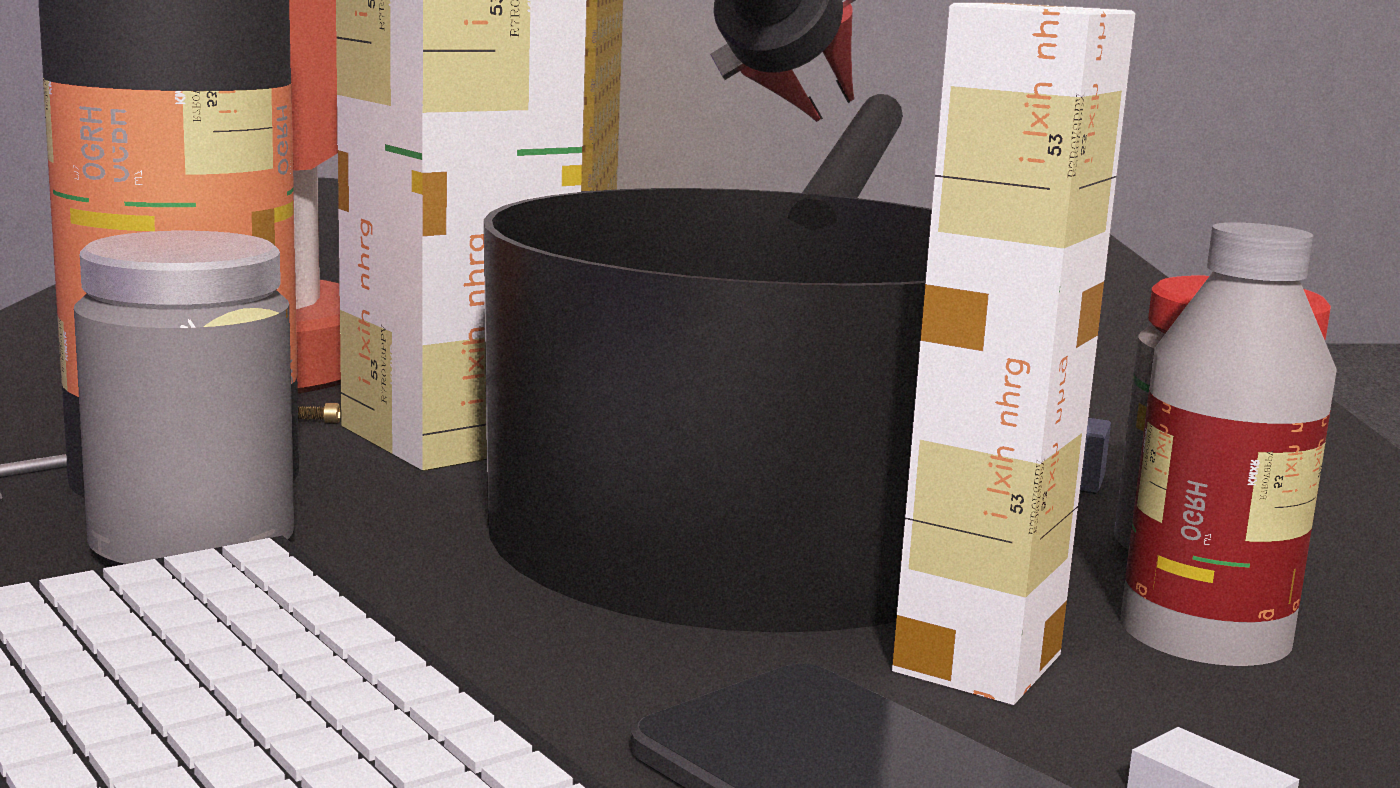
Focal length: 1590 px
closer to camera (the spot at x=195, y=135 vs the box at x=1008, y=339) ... The box at x=1008, y=339.
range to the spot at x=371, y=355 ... 674 millimetres.
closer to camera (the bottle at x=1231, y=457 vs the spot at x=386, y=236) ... The bottle at x=1231, y=457.
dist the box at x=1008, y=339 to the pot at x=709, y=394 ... 96 millimetres.
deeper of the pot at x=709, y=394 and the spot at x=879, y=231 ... The spot at x=879, y=231.
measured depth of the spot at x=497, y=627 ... 506 millimetres.
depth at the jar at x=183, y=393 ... 510 millimetres.
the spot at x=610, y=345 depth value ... 499 millimetres.
